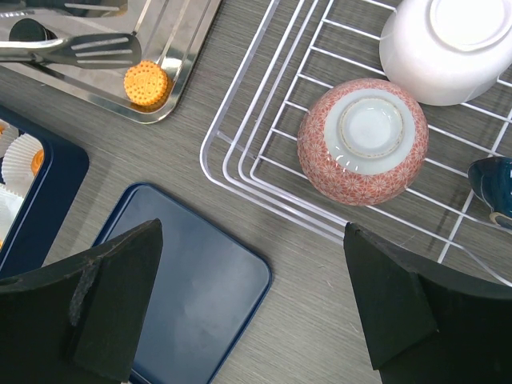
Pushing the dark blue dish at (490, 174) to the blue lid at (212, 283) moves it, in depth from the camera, farther
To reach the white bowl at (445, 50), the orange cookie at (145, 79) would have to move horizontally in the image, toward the right.
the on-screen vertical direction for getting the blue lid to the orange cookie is up
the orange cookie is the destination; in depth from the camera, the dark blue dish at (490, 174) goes farther
